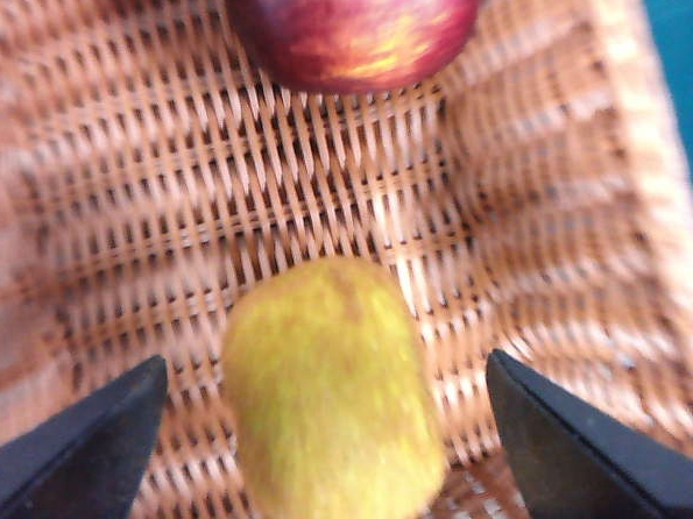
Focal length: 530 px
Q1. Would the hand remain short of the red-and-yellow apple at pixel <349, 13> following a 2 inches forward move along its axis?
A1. no

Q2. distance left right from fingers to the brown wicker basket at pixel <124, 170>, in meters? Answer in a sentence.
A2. Seen from the wrist camera, the brown wicker basket at pixel <124, 170> is offset from the fingertips by 0.064 meters left.

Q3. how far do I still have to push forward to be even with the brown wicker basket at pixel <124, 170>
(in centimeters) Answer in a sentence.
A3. The forward distance from the fingertips along the approach axis to the brown wicker basket at pixel <124, 170> is 5.5 centimeters.

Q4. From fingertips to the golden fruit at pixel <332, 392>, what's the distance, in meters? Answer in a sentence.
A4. From the end effector fingertips to the golden fruit at pixel <332, 392> it is 0.007 meters.

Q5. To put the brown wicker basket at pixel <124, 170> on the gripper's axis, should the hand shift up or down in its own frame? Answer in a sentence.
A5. In the gripper's frame, pointing straight at the brown wicker basket at pixel <124, 170> requires the gripper to move up.

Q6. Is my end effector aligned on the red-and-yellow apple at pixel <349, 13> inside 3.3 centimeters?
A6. no

